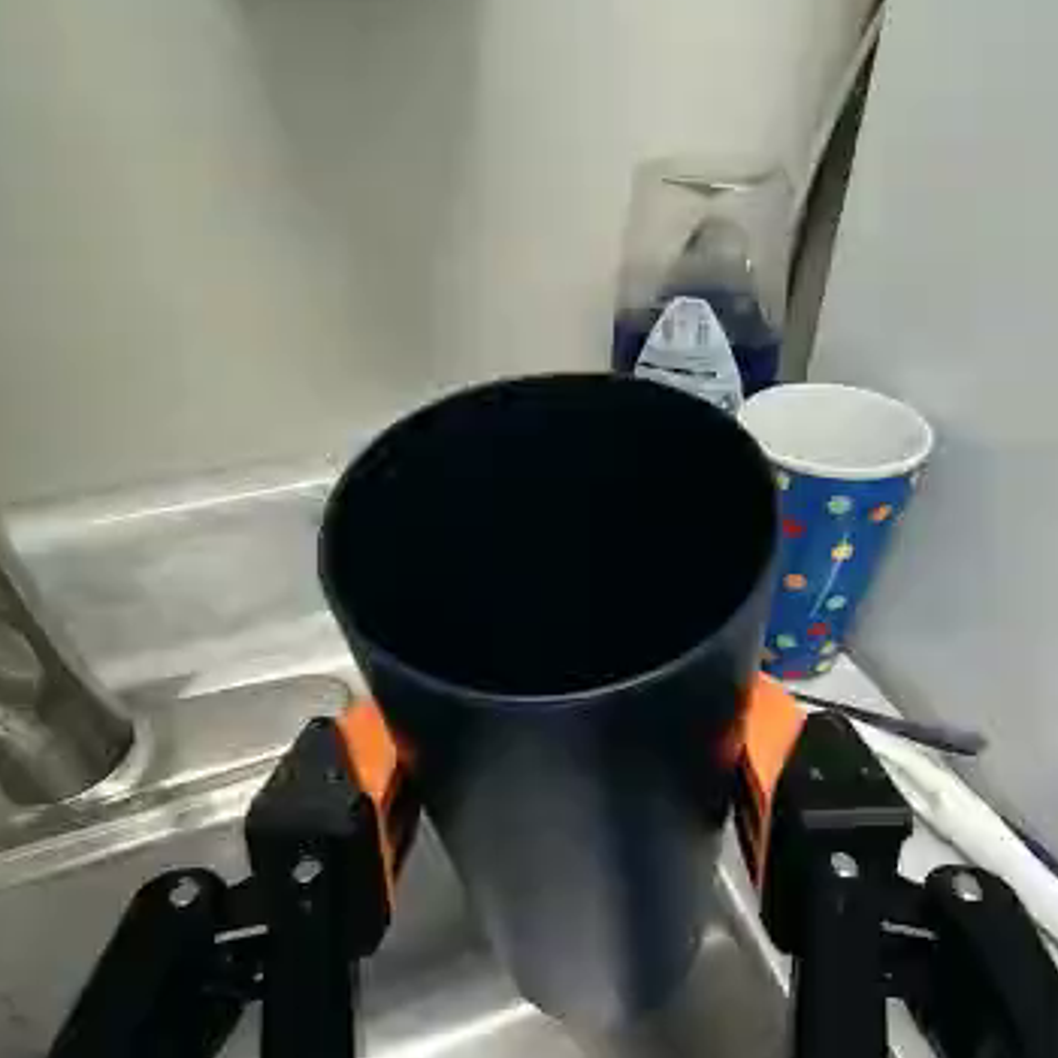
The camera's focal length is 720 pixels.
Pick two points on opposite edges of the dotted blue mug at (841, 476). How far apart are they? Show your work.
Real span ~ 12.0 cm
Endpoints: (833, 384), (854, 619)
Span in pixels = sqrt((854 - 833)**2 + (619 - 384)**2) = 236 px
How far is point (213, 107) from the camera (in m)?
0.303
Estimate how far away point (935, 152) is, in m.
0.308
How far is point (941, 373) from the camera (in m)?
0.329
